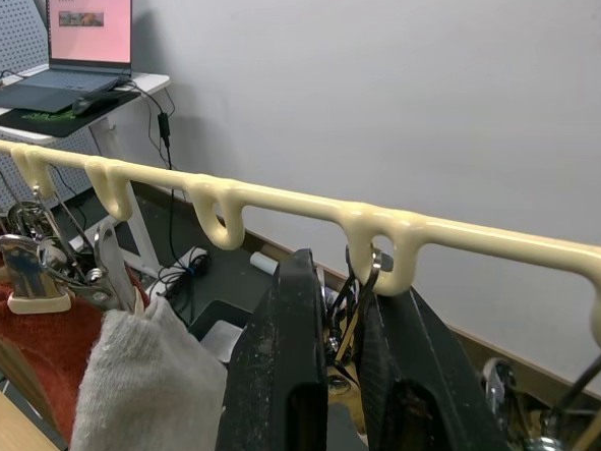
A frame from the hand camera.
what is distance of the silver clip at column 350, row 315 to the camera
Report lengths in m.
0.078 m.
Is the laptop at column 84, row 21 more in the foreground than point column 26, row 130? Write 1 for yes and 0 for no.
0
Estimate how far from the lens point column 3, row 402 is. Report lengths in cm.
32.2 cm from the camera.
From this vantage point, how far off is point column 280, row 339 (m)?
Close to 0.066 m.
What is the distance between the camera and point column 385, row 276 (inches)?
That's 2.9 in.
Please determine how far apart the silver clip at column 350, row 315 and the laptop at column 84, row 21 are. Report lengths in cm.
That's roughly 126.6 cm.
